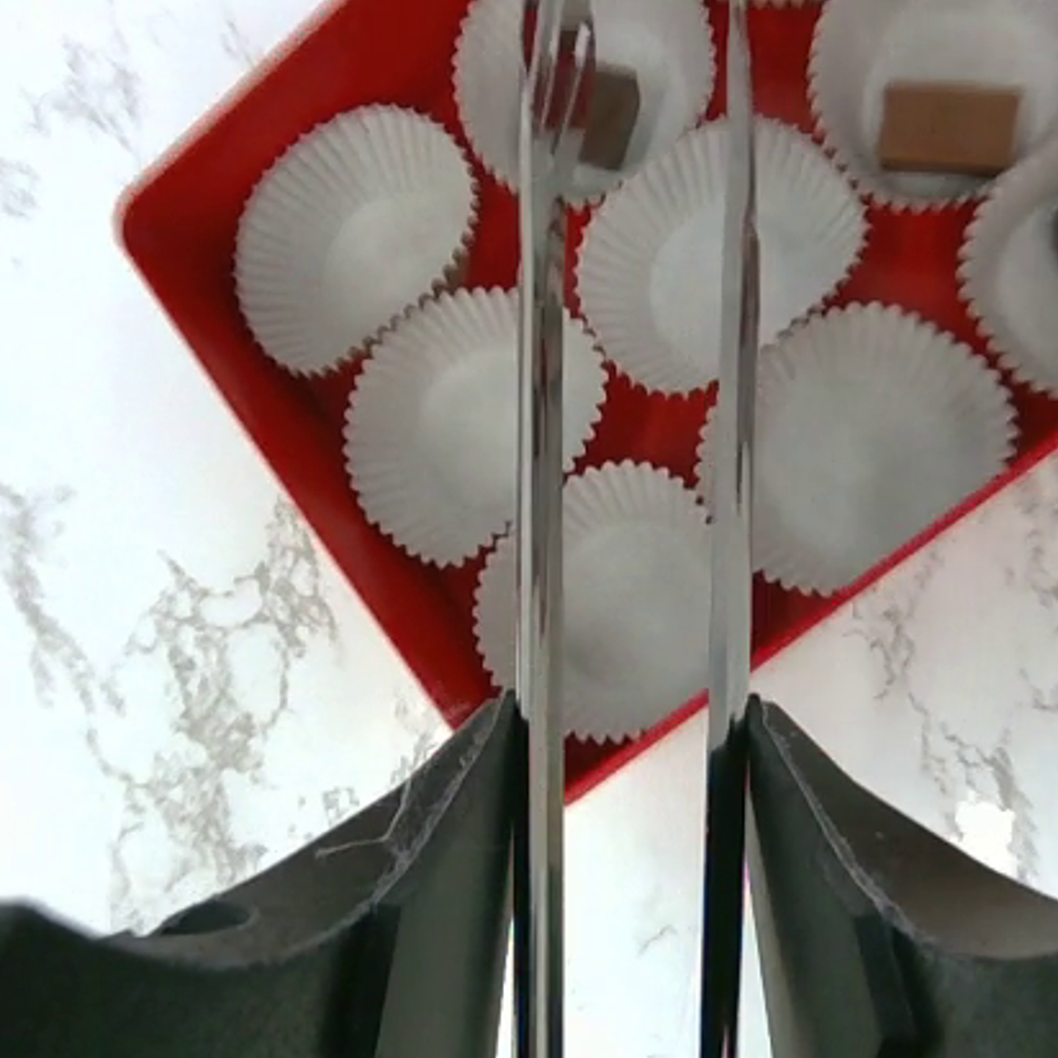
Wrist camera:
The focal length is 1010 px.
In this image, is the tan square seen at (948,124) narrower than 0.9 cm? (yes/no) no
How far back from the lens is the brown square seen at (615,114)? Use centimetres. approximately 28.0 cm
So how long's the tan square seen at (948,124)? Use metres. approximately 0.034 m
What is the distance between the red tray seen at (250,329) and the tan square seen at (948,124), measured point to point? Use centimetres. approximately 20.4 cm
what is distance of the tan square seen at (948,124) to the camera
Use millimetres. approximately 263 mm
